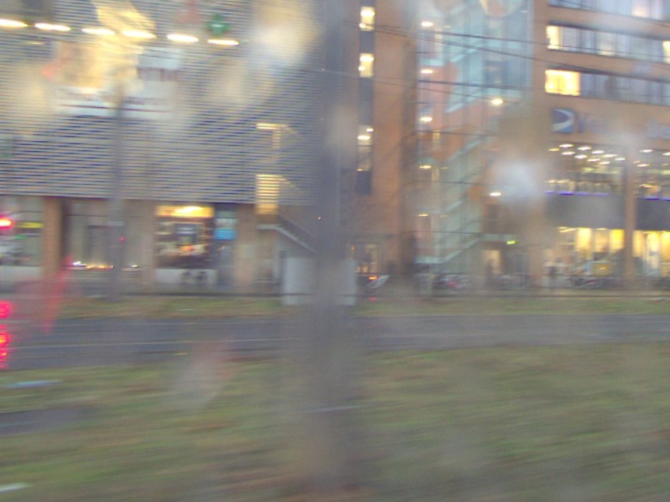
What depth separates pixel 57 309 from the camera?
1672 cm

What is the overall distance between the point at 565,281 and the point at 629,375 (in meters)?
44.5

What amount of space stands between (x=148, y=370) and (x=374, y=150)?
41.2 metres

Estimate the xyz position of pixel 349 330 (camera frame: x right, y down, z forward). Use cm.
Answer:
(8, 42, 390)

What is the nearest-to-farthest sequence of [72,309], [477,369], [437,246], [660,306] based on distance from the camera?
[477,369]
[72,309]
[660,306]
[437,246]

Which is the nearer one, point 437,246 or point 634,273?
point 437,246

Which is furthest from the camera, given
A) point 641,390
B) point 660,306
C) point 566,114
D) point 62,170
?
point 566,114

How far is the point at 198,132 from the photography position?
40619mm

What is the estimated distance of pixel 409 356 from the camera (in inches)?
391

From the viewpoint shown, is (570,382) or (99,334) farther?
(99,334)

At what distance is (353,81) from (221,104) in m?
38.1

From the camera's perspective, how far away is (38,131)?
128 feet

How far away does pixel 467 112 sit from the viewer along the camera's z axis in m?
46.1

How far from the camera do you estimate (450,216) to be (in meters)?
47.6

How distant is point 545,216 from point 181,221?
2668cm

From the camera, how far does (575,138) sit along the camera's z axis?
52.0 m

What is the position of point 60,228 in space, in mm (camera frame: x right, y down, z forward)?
(-15934, -1287, 41273)

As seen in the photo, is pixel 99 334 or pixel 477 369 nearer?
pixel 477 369

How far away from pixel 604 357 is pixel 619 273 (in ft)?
153

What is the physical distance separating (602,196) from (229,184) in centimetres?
2897

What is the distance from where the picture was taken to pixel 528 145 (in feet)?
167

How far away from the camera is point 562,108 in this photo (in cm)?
5090

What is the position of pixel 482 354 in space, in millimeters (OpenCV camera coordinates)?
(2178, 1468, 10268)
